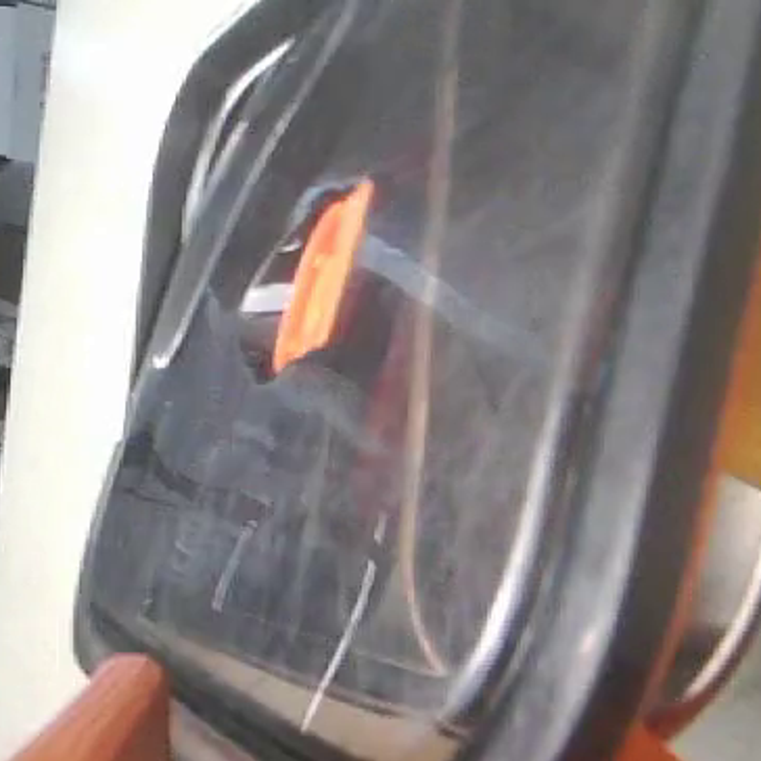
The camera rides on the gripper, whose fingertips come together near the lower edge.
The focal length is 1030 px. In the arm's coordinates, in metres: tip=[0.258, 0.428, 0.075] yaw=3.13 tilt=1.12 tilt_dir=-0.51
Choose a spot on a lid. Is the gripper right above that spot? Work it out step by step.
Lid: pixel (410, 277)
Going straight down, the gripper lands at: (349, 732)
Offset right in the picture ≈ -0.007 m (measured parallel to the ground, though from here the point appears right of the landing spot)
Offset up in the picture ≈ 0.058 m
Picture right, in the arm's axes = (cos(yaw), sin(yaw)) = (cos(3.13), sin(3.13)) = (-1.000, 0.012)
Picture up, in the arm's axes = (-sin(yaw), cos(yaw)) = (-0.012, -1.000)
Move = offset right × picture right + offset up × picture up = -0.007 × (-1.000, 0.012) + 0.058 × (-0.012, -1.000) = (0.006, -0.058) m
Goal = tip + move = (0.258, 0.428) + (0.006, -0.058) = (0.264, 0.370) m
Distance to move = √(0.006² + (-0.058)²) = 0.058 m
Lined up (within 0.02 m)? 0.058 ≥ 0.02, so no
